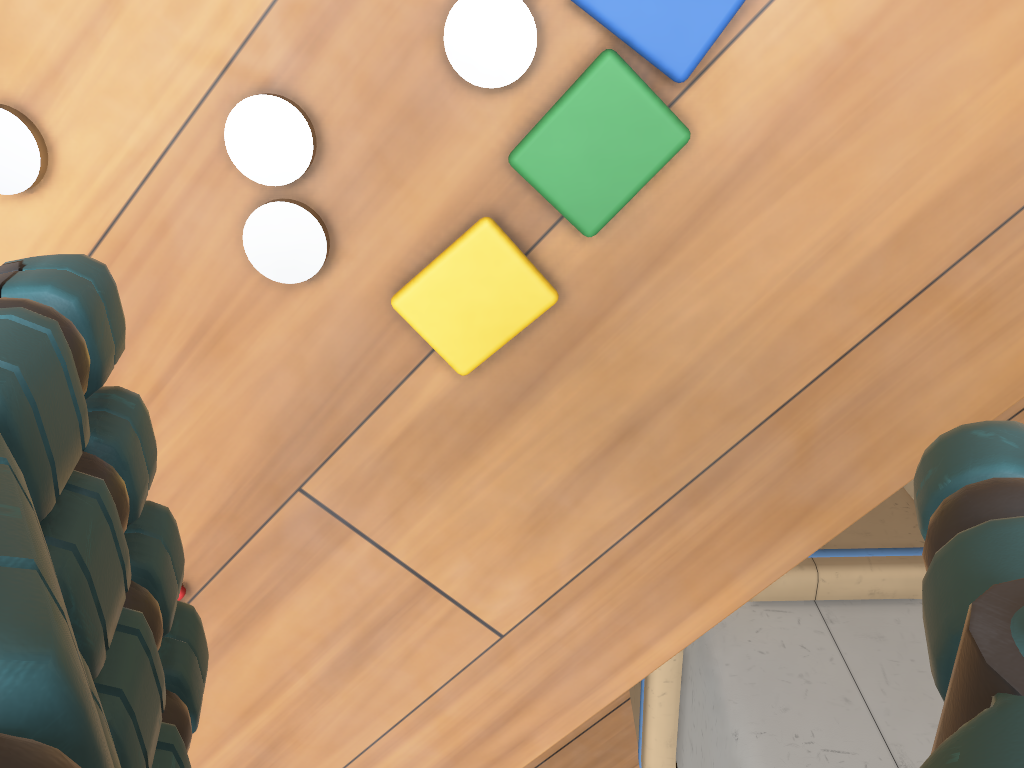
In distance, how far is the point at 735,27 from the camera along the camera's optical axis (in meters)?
0.311

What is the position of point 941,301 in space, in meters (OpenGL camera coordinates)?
(0.192, 0.037, -0.358)

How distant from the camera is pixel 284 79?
32.1 centimetres

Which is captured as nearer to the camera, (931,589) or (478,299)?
(931,589)

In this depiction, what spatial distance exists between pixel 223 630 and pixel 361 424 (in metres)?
0.156

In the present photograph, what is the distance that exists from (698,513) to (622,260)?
140 mm

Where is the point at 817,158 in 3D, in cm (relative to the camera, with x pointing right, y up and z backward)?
(12.7, 9.4, -33.2)

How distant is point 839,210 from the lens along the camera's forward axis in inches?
13.43

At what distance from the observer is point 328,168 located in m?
0.336

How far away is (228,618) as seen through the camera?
43.9 centimetres

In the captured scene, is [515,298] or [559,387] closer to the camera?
[515,298]

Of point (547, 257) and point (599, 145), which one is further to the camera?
point (547, 257)

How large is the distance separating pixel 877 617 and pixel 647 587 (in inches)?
18.98

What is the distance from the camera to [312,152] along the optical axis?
0.327m

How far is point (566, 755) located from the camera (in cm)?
157.8

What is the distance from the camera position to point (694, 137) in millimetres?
329

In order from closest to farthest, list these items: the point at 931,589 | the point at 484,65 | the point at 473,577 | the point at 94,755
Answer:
1. the point at 94,755
2. the point at 931,589
3. the point at 484,65
4. the point at 473,577

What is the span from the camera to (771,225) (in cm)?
34.4

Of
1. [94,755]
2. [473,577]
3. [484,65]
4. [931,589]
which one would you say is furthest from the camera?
[473,577]

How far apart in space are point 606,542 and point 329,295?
18.7 cm

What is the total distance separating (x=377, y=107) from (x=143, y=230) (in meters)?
0.117

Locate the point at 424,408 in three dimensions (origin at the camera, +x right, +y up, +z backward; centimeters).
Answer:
(-4.2, -1.2, -38.3)

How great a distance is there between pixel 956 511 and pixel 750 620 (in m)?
0.702
